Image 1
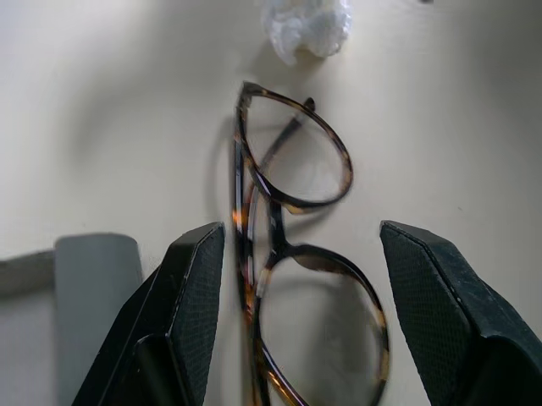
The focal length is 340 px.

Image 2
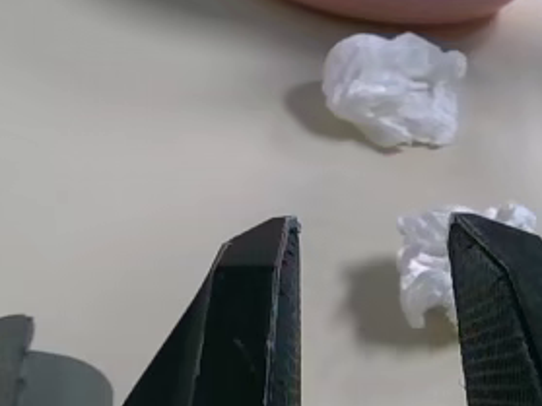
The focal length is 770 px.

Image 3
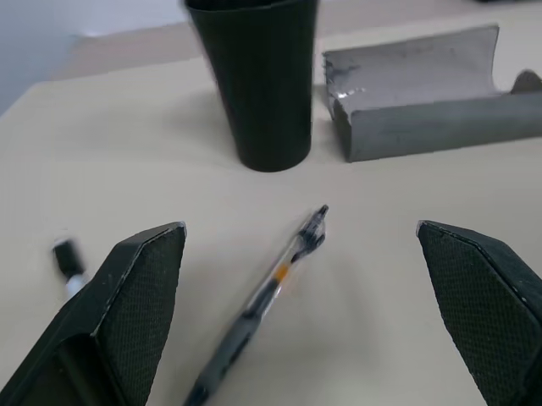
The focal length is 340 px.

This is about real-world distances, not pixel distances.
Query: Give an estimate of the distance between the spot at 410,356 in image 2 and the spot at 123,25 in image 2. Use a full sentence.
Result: The estimated distance from the spot at 123,25 in image 2 to the spot at 410,356 in image 2 is 0.221 metres.
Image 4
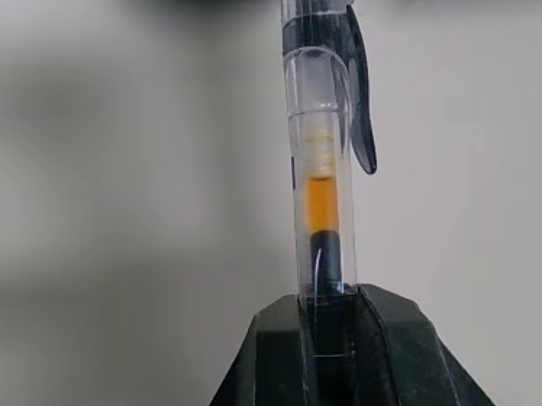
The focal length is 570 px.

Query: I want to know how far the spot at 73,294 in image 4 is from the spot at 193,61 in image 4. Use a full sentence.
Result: Between the spot at 73,294 in image 4 and the spot at 193,61 in image 4, the distance is 0.074 metres.
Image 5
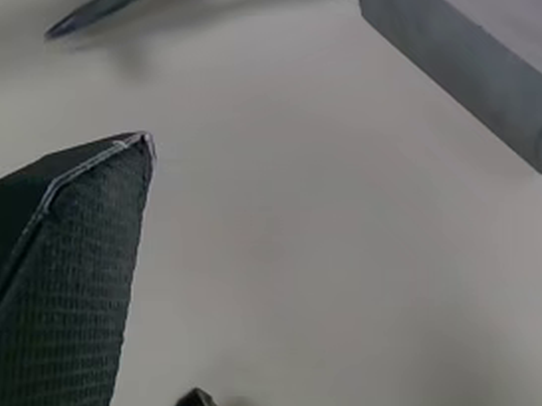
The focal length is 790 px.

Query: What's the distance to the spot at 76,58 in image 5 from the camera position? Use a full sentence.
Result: The spot at 76,58 in image 5 is at a depth of 0.389 metres.
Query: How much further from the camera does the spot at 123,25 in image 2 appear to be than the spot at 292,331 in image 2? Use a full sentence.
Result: Subtracting the depth of the spot at 292,331 in image 2 from that of the spot at 123,25 in image 2 gives 0.284 metres.
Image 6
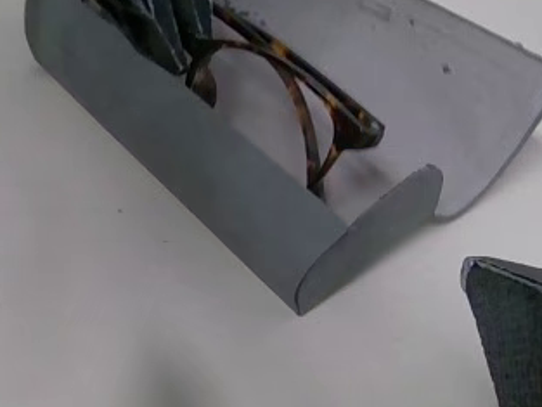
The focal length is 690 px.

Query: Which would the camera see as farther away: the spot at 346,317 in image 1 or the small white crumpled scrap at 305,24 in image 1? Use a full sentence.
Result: Ranking the spot at 346,317 in image 1 and the small white crumpled scrap at 305,24 in image 1 by depth, the farther comes out as the small white crumpled scrap at 305,24 in image 1.
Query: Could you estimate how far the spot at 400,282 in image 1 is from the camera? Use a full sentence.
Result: The camera is separated from the spot at 400,282 in image 1 by 0.093 metres.
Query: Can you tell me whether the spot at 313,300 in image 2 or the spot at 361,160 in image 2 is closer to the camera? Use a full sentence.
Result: Comparing the spot at 313,300 in image 2 with the spot at 361,160 in image 2, the nearer to the camera is the spot at 313,300 in image 2.
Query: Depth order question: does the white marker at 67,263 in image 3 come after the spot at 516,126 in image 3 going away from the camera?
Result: No
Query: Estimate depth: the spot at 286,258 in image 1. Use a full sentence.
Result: From the lens, the spot at 286,258 in image 1 is about 0.121 metres away.
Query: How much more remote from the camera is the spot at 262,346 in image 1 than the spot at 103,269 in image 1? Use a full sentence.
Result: The additional distance from the camera to the spot at 262,346 in image 1, beyond the spot at 103,269 in image 1, is 0.023 metres.
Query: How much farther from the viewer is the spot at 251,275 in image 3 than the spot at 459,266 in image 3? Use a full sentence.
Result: The depth of the spot at 251,275 in image 3 exceeds that of the spot at 459,266 in image 3 by 0.110 metres.
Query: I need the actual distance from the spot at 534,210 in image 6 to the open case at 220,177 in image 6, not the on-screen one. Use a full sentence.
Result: Measured in 3D, the distance from the spot at 534,210 in image 6 to the open case at 220,177 in image 6 is 0.107 metres.
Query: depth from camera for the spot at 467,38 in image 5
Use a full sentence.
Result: As far as I can tell, the spot at 467,38 in image 5 is 0.310 metres from the camera.
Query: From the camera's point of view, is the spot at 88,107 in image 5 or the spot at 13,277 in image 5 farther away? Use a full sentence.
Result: Between the spot at 13,277 in image 5 and the spot at 88,107 in image 5, the object deeper in the scene is the spot at 88,107 in image 5.
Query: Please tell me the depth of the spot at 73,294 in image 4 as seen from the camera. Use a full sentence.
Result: Measured from the camera, the spot at 73,294 in image 4 is 0.140 metres away.
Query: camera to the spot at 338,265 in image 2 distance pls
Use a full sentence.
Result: The distance from the camera to the spot at 338,265 in image 2 comes out to 0.250 metres.
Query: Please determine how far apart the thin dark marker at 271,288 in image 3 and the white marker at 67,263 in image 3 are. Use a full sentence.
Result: The real-world distance between the thin dark marker at 271,288 in image 3 and the white marker at 67,263 in image 3 is approximately 0.131 metres.
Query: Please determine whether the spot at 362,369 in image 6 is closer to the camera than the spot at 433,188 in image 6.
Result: Yes
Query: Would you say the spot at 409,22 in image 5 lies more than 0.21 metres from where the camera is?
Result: Yes
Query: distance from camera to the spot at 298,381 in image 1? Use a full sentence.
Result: The range from the camera to the spot at 298,381 in image 1 is 0.105 metres.
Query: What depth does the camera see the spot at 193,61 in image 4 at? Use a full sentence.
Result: From the lens, the spot at 193,61 in image 4 is about 0.168 metres away.
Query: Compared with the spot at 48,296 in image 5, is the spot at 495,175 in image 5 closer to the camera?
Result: No
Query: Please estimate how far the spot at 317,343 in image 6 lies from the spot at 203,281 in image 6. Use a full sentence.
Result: The straight-line distance between the spot at 317,343 in image 6 and the spot at 203,281 in image 6 is 0.036 metres.
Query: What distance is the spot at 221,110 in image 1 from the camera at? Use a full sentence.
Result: The range from the camera to the spot at 221,110 in image 1 is 0.151 metres.
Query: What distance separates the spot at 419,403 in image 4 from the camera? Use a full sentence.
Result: The distance from the camera to the spot at 419,403 in image 4 is 0.063 metres.
